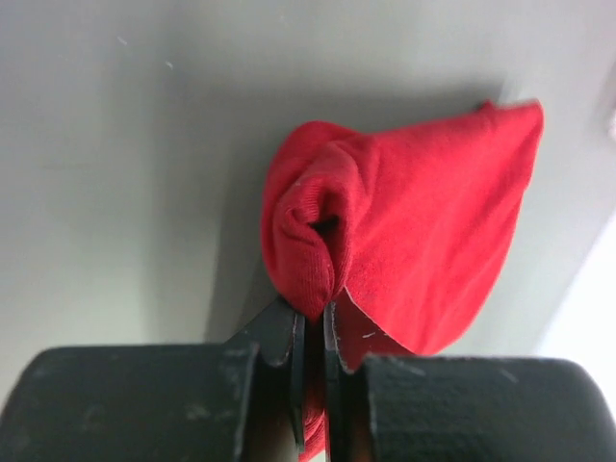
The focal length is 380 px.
### Give me the depth of the surface at (x=99, y=23). (Unit: centimeters)
10.4

### Let me know the depth of the surface at (x=13, y=281). (Unit: centimeters)
12.1

### What's the range from the camera to the surface at (x=90, y=250) (centimeters)?
13.2

### Please report the distance between the lens and the surface at (x=189, y=316). (Unit: centimeters)
17.2

### distance from the surface at (x=598, y=82) to the surface at (x=90, y=250) (centimeters)?
40.0

